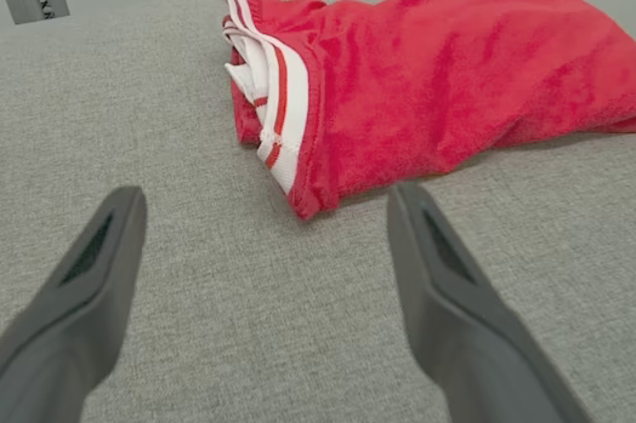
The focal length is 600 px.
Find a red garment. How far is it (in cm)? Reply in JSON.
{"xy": [412, 81], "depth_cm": 26.2}
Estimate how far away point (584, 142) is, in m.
0.269
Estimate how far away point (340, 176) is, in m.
0.234
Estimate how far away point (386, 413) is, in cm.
17.6
